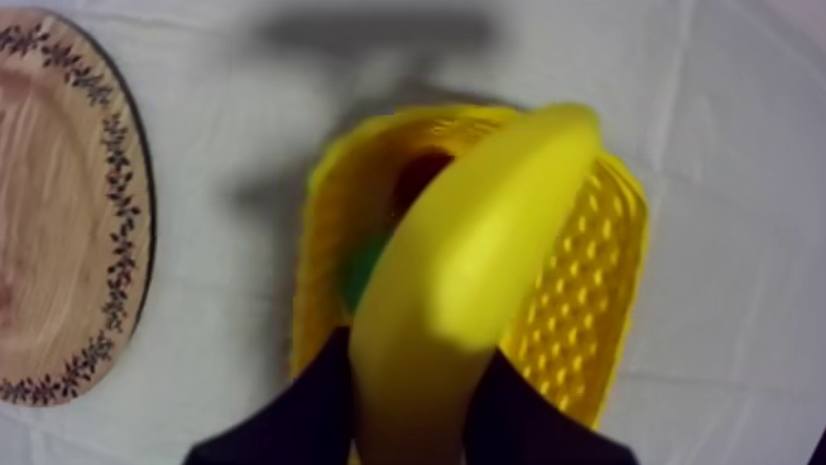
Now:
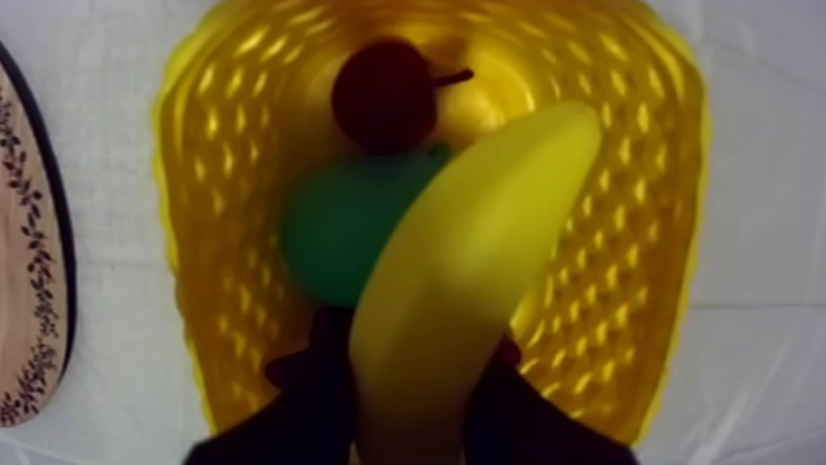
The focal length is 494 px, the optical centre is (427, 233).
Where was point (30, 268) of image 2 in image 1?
[110, 270]
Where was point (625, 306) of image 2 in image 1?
[580, 356]
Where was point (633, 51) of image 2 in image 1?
[605, 183]
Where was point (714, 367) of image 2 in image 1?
[648, 427]
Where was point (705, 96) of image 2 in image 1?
[646, 218]
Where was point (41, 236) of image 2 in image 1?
[129, 245]
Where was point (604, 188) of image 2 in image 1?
[573, 274]
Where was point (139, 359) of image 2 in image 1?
[189, 363]
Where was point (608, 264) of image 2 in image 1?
[570, 328]
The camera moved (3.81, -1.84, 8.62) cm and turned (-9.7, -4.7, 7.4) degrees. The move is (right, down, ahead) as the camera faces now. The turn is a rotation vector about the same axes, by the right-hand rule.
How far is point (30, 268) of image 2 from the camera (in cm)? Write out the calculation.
Match in image 1: (110, 270)
Lens distortion: too large to triangulate
Depth by eye ≈ 21.0 cm
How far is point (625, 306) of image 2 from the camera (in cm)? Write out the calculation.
Match in image 1: (580, 356)
Lens distortion: too large to triangulate
Depth by eye ≈ 20.4 cm
